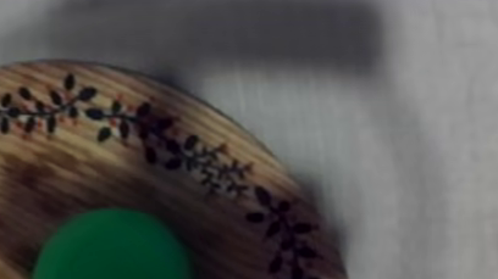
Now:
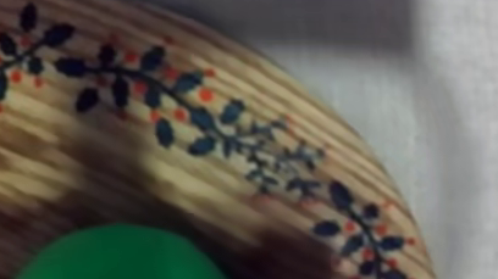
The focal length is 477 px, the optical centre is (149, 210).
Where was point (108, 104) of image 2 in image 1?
[116, 137]
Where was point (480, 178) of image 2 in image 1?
[379, 186]
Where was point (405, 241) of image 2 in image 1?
[312, 227]
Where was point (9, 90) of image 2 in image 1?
[56, 127]
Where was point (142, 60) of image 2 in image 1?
[137, 110]
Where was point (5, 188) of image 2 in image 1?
[51, 189]
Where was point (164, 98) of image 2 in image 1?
[150, 133]
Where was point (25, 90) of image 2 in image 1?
[66, 127]
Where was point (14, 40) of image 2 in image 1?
[60, 96]
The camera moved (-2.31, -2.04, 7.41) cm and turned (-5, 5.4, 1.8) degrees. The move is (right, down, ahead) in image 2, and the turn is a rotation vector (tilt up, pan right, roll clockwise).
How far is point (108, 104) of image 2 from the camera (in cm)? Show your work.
Match in image 1: (116, 137)
Lens distortion: small
Without the rotation = (116, 137) rotated by (5, -5.4, -1.8) degrees = (66, 94)
Disparity in x = 66 - 108 = -42 px
Pixels from centre = 66 - 149 = -83 px
Depth = (focal length * move right - pixels from centre * move ahead) / disparity = (477 * (-2.31) - (-83) * 7.41) / (-42) = (-1101.87 - (-615.03)) / (-42) = -486.84 / (-42) = 11.6 cm
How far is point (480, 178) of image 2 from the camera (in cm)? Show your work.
Match in image 1: (379, 186)
Lens distortion: too large to triangulate
Estimated depth ≈ 12.4 cm
